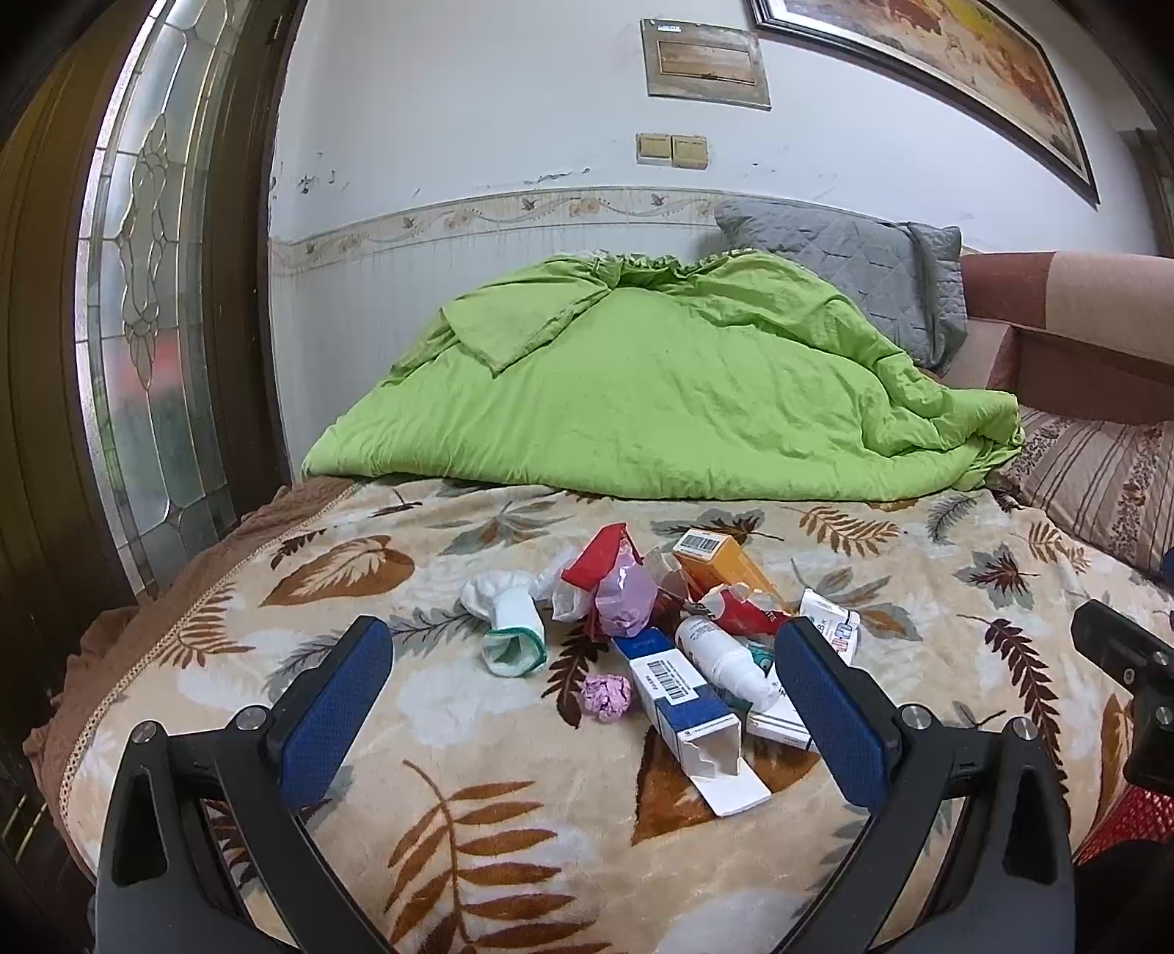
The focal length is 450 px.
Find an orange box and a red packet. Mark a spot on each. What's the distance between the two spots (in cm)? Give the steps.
Orange box: at (716, 562), depth ~ 27.8 cm
Red packet: at (599, 560), depth ~ 29.3 cm
Offset in the image plane ~ 7.5 cm
Depth offset = 29.3 - 27.8 = 1.5 cm
Straight-line distance = sqrt(offset in the image plane**2 + depth offset**2) = sqrt(7.5**2 + 1.5**2) = 7.6 cm
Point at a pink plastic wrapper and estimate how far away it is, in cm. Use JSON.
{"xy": [624, 595], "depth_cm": 28.6}
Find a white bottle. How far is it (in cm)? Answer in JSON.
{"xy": [723, 661], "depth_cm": 25.0}
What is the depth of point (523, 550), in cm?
44.9
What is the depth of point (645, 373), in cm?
69.3
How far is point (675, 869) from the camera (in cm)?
15.3
